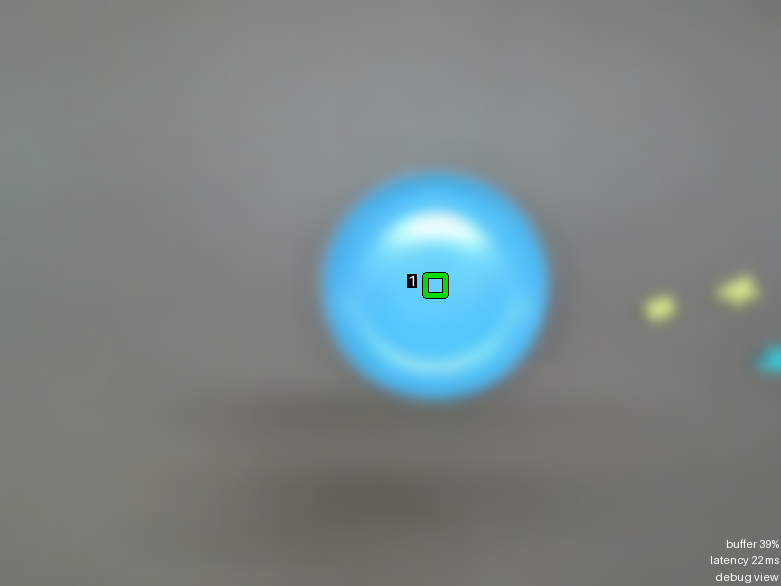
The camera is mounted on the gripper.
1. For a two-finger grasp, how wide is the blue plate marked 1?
Best guess: 7.9 inches.
